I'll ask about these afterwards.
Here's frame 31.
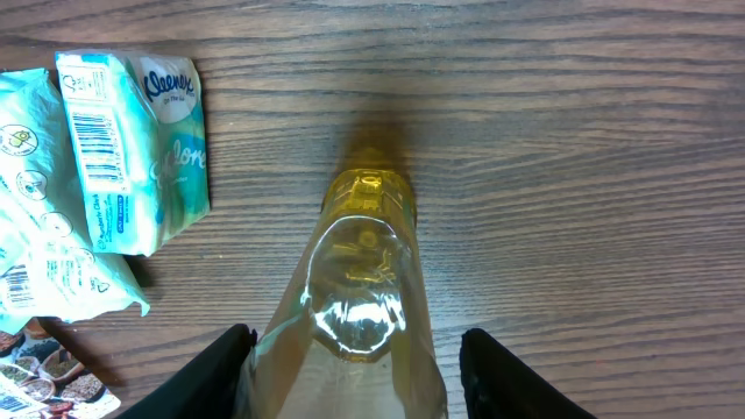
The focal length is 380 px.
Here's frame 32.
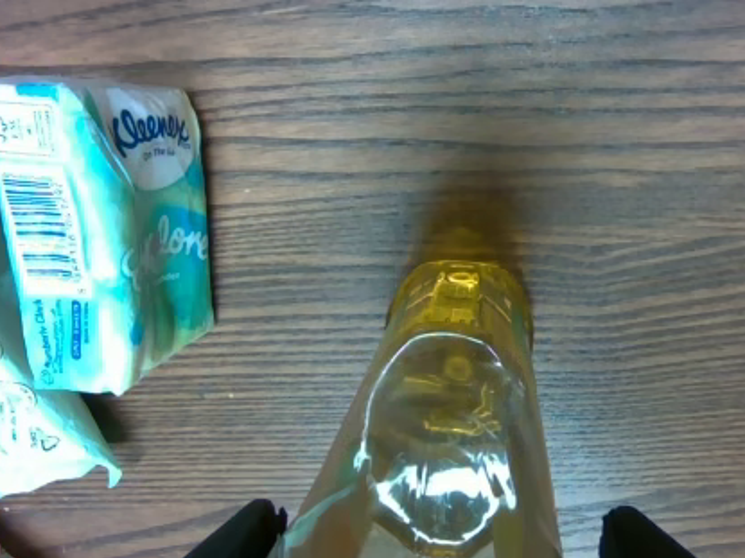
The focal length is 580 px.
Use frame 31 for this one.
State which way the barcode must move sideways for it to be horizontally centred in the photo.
right

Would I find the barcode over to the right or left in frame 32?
left

